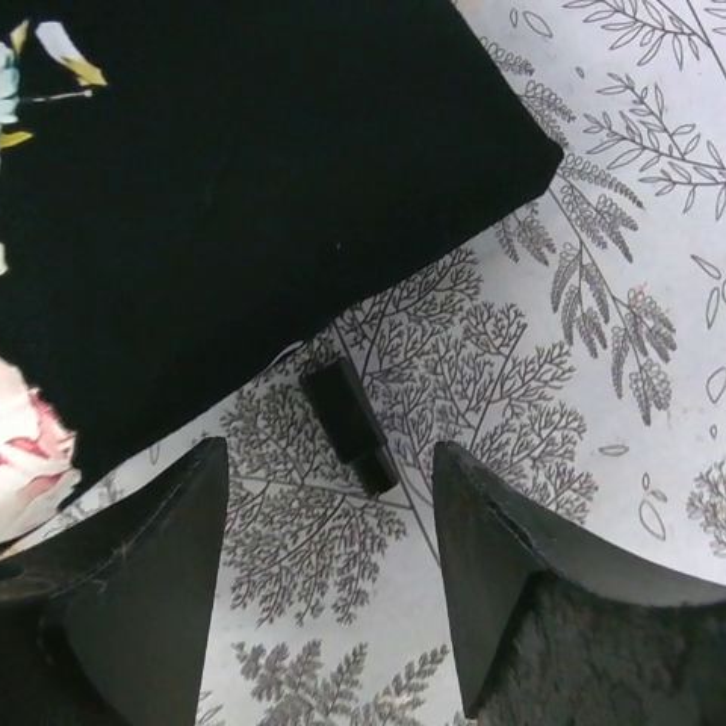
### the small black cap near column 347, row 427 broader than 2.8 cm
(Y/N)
N

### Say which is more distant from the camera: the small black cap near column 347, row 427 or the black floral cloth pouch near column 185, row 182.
the small black cap

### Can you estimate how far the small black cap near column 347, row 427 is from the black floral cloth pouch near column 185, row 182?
7 cm

